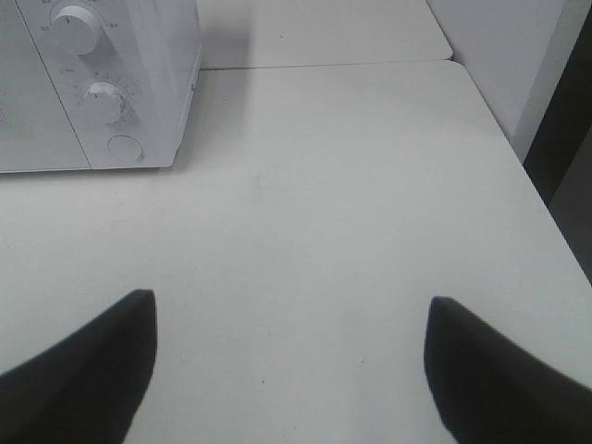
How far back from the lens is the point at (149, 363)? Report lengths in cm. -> 10.8 cm.
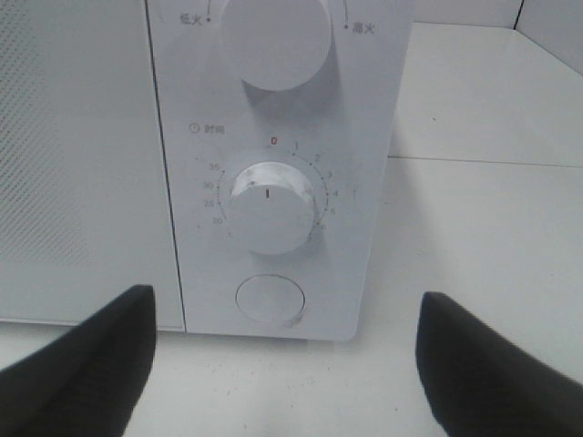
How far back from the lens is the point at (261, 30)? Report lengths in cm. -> 14.8 cm.
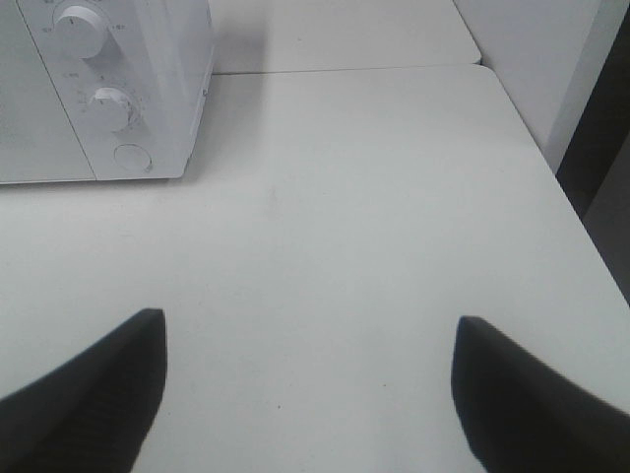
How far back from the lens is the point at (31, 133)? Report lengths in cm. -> 48.1 cm.
